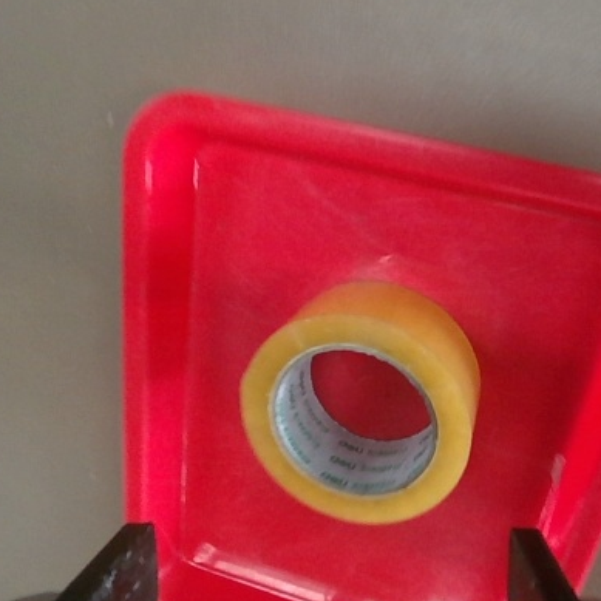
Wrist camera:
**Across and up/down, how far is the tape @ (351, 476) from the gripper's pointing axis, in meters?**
Left: 0.002 m and down: 0.037 m

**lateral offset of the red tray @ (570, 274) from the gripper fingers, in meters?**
Right: 0.103 m

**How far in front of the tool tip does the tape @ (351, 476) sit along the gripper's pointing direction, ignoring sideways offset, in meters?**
Approximately 0.144 m

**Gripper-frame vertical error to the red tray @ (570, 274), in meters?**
Up: 0.069 m

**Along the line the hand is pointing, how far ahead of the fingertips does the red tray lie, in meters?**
Approximately 0.125 m

